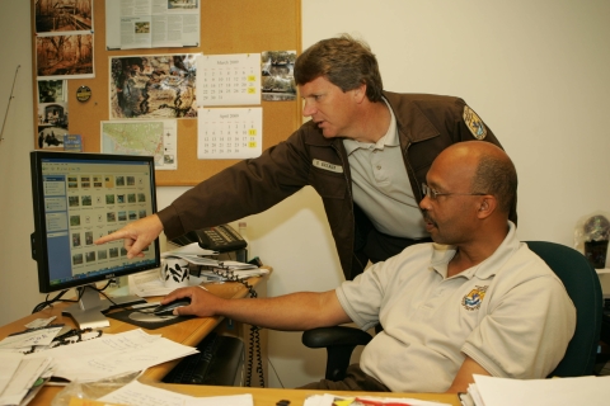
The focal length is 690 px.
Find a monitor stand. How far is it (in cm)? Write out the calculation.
Pixel: (95, 307)
Opposite edges: (62, 314), (144, 300)
Size in the image = √((144 - 62)² + (314 - 300)²) = 83 px
True size ≈ 18.3 cm
Distance from the camera = focal length · true size / size in the image = 690 · 18.3 / 83 = 152.1 cm
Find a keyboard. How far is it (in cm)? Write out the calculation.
Pixel: (211, 363)
Opposite edges: (162, 381), (243, 352)
Size in the image = √((243 - 162)² + (381 - 352)²) = 86 px
True size ≈ 20.6 cm
Distance from the camera = focal length · true size / size in the image = 690 · 20.6 / 86 = 165.3 cm
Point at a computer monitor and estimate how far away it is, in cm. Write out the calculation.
Pixel: (85, 220)
Opposite edges: (81, 327), (93, 154)
Size in the image = √((93 - 81)² + (327 - 154)²) = 173 px
True size ≈ 37.4 cm
Distance from the camera = focal length · true size / size in the image = 690 · 37.4 / 173 = 149.2 cm
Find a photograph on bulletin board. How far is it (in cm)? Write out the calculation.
Pixel: (153, 86)
Opposite edges: (109, 89), (195, 84)
Size in the image = √((195 - 109)² + (89 - 84)²) = 86 px
True size ≈ 28.1 cm
Distance from the camera = focal length · true size / size in the image = 690 · 28.1 / 86 = 225.5 cm
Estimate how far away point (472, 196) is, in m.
1.382
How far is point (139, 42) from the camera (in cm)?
227.3
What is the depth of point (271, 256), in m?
2.273
